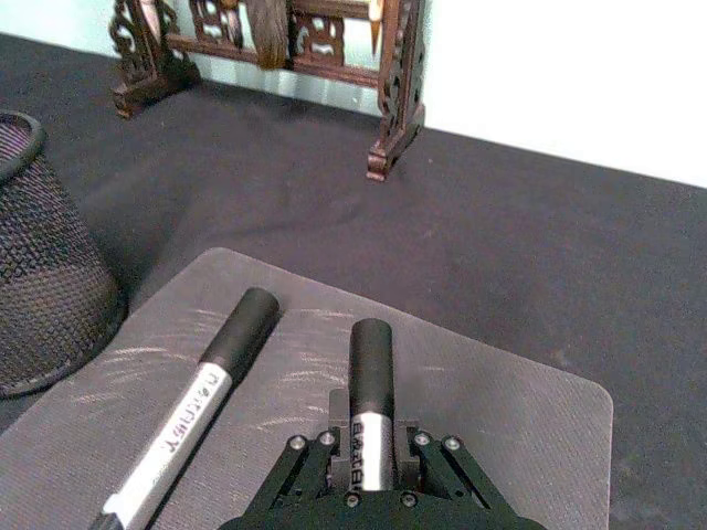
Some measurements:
Give the depth of the point at (284, 159) relative to the camera. [cm] No need to be exact. -> about 34 cm
Range to the point at (418, 76)? [cm] No need to be exact. -> about 34 cm
Is the camera closer to the point at (534, 202) than to the point at (19, 226)? (Y/N) -> N
